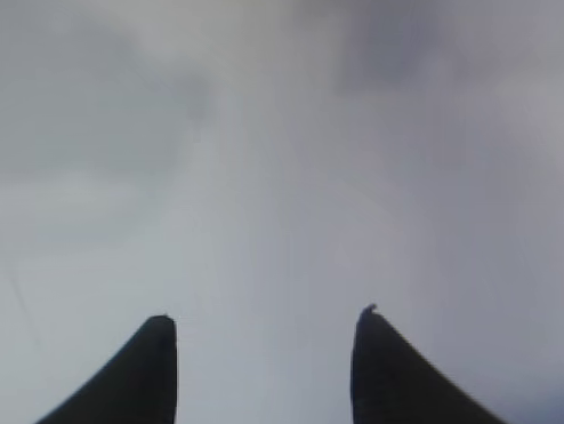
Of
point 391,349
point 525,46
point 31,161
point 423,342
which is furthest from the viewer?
point 423,342

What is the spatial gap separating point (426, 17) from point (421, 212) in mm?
85

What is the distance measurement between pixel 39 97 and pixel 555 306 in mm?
254

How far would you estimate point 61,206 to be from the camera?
0.237 metres

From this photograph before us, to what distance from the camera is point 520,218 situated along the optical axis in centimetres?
26.8

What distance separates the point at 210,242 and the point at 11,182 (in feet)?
0.286

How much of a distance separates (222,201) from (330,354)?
0.090 m

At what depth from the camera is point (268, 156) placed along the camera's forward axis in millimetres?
245

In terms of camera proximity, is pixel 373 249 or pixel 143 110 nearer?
pixel 143 110

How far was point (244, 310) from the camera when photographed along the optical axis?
10.14 inches

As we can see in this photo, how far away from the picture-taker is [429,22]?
0.244 m

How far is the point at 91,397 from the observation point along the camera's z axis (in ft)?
0.277

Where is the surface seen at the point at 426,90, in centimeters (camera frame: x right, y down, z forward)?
(6.3, -5.3, 25.0)

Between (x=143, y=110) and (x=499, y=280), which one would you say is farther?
(x=499, y=280)

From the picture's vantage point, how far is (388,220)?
259mm

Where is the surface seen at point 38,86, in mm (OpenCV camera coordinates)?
(-100, -51, 226)

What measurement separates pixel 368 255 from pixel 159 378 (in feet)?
0.566

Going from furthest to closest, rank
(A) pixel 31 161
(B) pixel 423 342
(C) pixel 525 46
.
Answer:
(B) pixel 423 342, (C) pixel 525 46, (A) pixel 31 161

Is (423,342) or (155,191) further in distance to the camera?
(423,342)

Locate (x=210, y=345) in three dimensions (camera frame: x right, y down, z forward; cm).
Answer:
(-3.3, 6.2, 25.9)

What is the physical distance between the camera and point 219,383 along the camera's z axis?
0.863 feet

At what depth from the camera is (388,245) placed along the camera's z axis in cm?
26.1

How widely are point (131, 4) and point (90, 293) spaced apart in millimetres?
124
